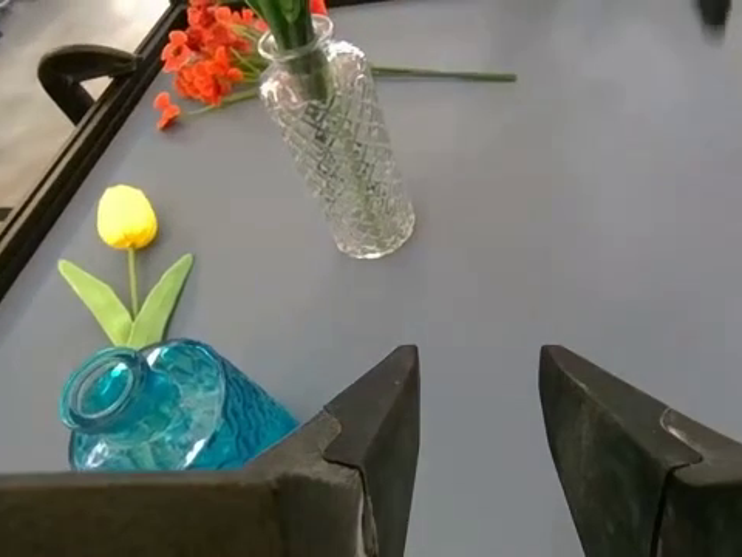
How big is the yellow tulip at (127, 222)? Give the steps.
Actual size ≈ 4.5 cm
Edges: (127, 186), (127, 248)
Size in the image = 248 - 186 = 62 px
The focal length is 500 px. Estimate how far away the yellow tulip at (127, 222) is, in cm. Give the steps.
Distance from the camera = focal length · actual size / size in the image = 500 · 4.5 / 62 = 36.3 cm
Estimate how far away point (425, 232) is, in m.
0.32
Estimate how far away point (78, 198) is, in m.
0.40
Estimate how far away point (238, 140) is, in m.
0.41
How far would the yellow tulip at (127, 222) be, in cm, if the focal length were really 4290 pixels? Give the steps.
Distance from the camera = focal length · actual size / size in the image = 4290 · 4.5 / 62 = 311.4 cm
